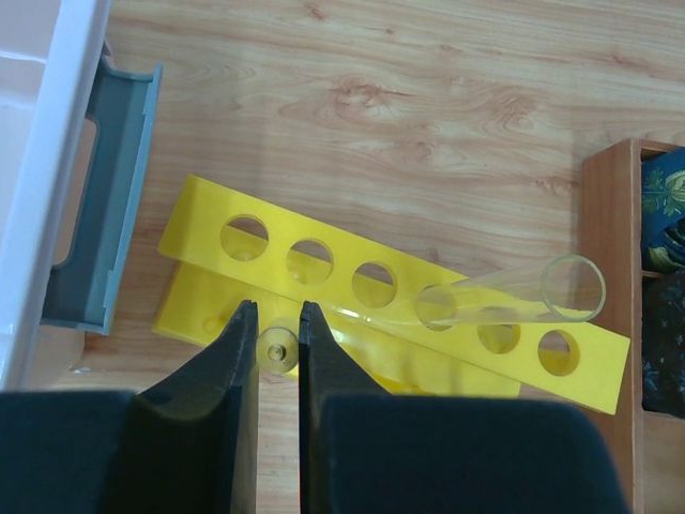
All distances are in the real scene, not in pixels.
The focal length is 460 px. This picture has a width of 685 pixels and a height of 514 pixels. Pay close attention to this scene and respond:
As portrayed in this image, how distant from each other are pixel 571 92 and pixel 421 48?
0.122 metres

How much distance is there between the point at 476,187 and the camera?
0.337 metres

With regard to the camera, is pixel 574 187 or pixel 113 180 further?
pixel 574 187

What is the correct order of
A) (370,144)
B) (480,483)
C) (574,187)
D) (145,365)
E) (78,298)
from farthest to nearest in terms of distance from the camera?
(574,187)
(370,144)
(145,365)
(78,298)
(480,483)

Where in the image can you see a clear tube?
(278,349)

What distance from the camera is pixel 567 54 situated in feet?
1.220

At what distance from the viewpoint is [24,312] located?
13.4 cm

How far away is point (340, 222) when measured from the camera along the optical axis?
31.2 centimetres

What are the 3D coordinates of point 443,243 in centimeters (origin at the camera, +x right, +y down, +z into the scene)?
(6.9, -0.9, 32.5)

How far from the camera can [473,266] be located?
32.8 centimetres

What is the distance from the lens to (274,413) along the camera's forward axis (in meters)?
0.283

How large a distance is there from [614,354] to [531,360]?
0.144ft

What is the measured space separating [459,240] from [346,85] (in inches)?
5.34

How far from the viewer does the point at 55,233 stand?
0.474ft

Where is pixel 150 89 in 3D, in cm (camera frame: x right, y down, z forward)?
(-7.3, -6.3, 16.7)

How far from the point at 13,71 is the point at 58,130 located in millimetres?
159

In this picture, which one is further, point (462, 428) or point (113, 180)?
point (113, 180)

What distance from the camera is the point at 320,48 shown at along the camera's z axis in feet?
1.075
